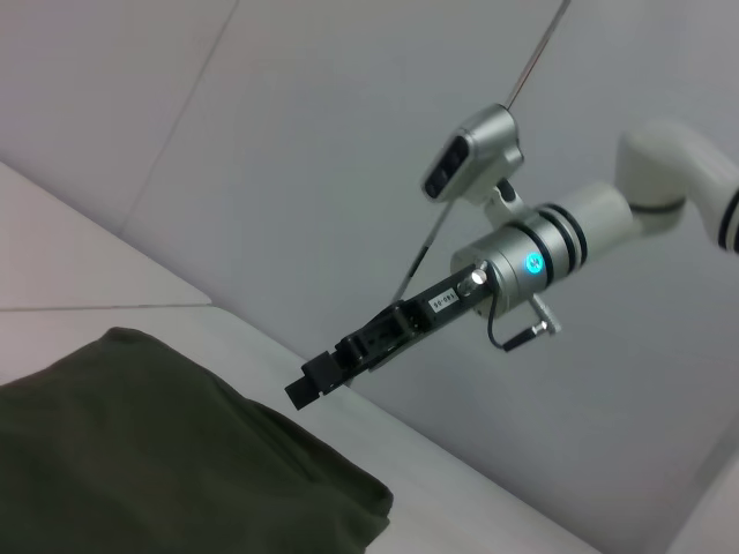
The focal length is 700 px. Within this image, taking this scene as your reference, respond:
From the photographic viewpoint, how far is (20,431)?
40.4 cm

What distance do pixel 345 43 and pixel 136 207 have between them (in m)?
0.360

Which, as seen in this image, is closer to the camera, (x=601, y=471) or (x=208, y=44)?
(x=601, y=471)

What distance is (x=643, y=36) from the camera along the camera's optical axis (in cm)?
78.7

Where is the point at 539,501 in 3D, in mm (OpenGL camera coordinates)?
(203, -251, -808)

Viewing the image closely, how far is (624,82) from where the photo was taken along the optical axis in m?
0.794

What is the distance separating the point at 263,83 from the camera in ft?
3.016

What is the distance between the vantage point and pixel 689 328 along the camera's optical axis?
2.512 feet

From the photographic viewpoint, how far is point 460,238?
84.7 cm

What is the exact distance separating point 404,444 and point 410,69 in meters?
0.449

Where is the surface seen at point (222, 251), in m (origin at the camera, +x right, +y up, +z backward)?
(-0.185, 0.041, -0.935)

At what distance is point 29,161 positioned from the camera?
3.321 feet

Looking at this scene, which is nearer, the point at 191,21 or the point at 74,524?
the point at 74,524

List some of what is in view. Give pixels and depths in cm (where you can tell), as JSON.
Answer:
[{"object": "small white label", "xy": [445, 302]}, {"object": "blue light", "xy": [534, 261], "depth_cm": 51.2}]

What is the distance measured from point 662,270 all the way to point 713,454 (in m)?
0.202

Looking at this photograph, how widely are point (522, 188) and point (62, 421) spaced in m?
0.575

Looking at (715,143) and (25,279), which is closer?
(25,279)

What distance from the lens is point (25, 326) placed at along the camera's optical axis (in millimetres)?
555
